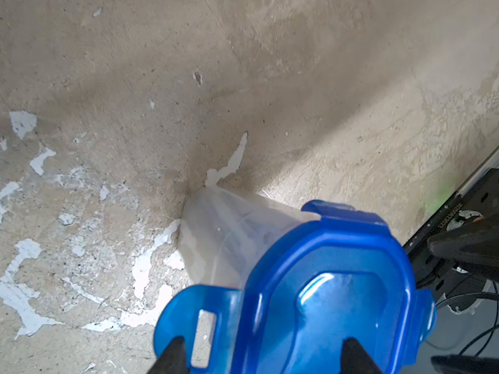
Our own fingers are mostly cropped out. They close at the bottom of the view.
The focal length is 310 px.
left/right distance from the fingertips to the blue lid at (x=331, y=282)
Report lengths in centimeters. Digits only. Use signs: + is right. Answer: 2.5
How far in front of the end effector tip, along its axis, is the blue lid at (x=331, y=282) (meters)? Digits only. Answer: 0.023
